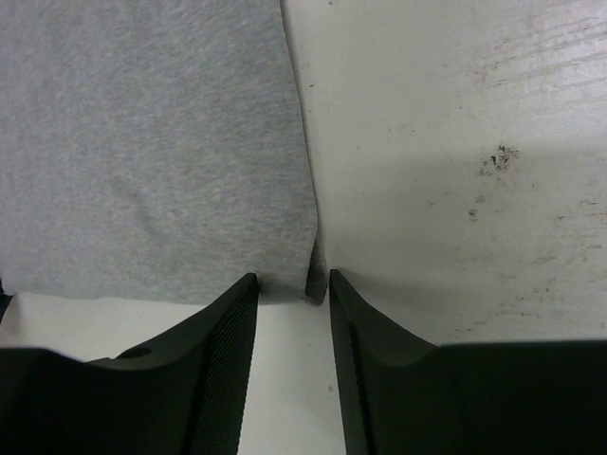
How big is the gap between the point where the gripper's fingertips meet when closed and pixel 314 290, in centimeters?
1.5

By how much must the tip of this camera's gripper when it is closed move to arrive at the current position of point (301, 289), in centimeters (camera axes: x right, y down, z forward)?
(0.3, 0.6, 1.2)

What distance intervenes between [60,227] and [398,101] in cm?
26.4

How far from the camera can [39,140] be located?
0.27m

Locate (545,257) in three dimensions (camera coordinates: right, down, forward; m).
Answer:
(0.071, 0.008, 0.109)

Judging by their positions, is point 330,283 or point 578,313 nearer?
point 578,313

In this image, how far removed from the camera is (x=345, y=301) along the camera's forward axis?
10.8cm

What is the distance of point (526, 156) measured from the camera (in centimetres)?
10.6

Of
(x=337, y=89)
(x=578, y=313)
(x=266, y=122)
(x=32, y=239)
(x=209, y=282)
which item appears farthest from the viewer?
(x=32, y=239)

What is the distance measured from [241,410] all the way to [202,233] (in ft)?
0.33

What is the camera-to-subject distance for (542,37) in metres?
0.10

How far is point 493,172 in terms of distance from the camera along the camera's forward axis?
0.11 meters

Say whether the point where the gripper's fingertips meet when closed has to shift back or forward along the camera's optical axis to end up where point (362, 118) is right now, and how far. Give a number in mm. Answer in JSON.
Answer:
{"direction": "back", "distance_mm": 18}

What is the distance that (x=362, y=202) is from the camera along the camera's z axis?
0.453 ft

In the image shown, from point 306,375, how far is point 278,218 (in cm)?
7.4

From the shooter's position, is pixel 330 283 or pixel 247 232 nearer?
pixel 330 283

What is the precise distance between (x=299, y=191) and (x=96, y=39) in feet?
0.52

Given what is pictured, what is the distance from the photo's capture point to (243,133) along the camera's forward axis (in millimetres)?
163

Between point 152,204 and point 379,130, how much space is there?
0.458 feet

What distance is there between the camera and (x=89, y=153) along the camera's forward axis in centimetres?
23.5

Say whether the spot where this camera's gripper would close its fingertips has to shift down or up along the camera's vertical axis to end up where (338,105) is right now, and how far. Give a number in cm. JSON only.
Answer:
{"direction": "up", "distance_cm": 6.5}

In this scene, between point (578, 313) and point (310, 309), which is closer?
point (578, 313)

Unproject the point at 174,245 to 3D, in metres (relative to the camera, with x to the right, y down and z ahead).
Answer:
(-0.072, 0.008, 0.206)

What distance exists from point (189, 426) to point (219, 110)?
136 mm

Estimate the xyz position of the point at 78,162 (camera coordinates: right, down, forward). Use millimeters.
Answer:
(-150, -45, 245)

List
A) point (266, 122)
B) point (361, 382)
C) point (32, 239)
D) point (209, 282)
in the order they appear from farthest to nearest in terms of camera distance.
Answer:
1. point (32, 239)
2. point (209, 282)
3. point (266, 122)
4. point (361, 382)

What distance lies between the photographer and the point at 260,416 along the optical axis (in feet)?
0.65
